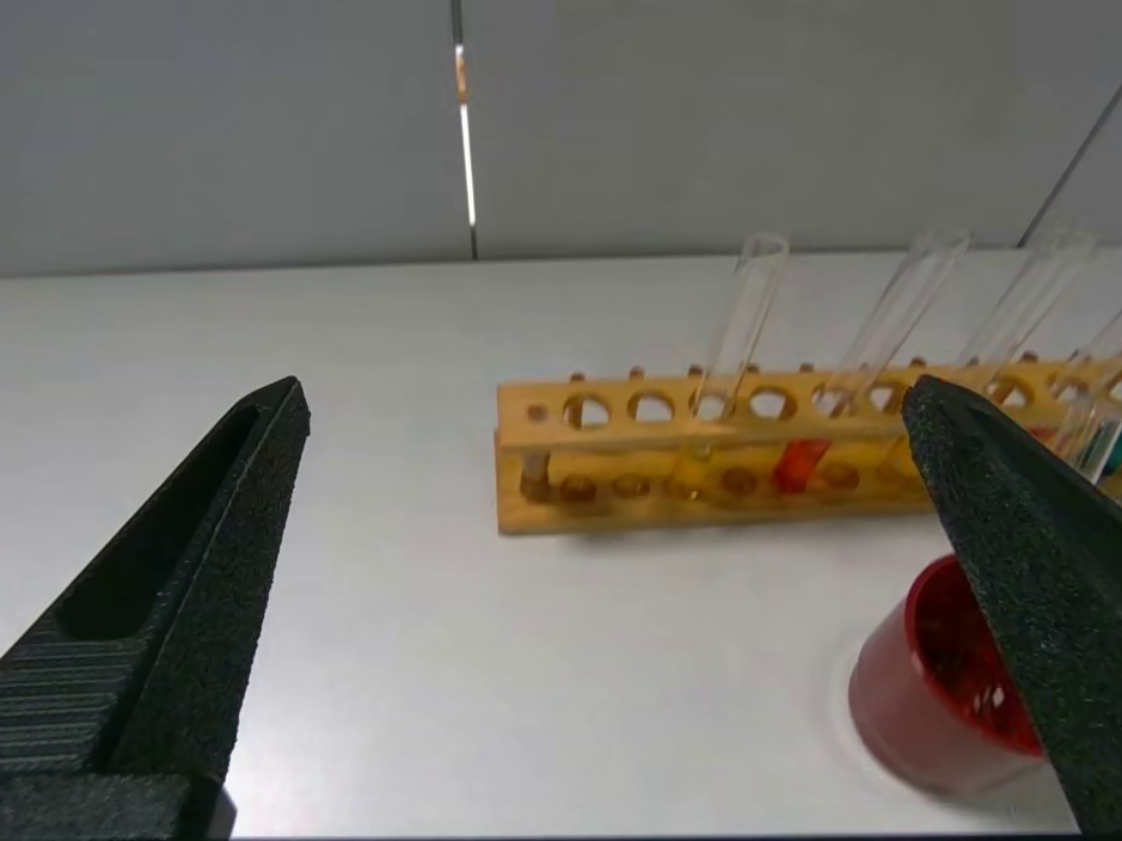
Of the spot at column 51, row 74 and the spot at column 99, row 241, the spot at column 99, row 241 is lower.
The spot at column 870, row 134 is 0.095 meters above the table.
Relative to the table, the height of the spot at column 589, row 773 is 0.000 meters.
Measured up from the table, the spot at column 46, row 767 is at 0.306 meters.
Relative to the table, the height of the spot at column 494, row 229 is 0.024 meters.
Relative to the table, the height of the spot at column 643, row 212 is 0.037 meters.
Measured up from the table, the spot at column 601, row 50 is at 0.151 meters.
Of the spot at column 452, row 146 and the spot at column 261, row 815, the spot at column 452, row 146 is higher.
